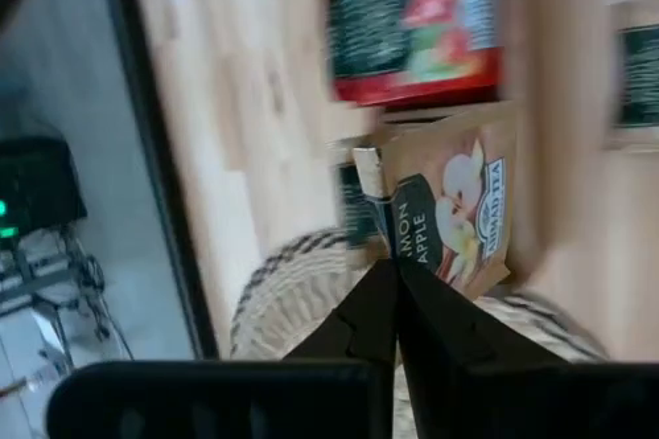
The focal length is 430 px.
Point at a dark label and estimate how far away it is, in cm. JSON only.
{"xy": [657, 74], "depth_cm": 18.4}
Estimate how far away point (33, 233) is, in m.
2.36
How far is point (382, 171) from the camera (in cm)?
11.5
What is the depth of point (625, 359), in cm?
22.5
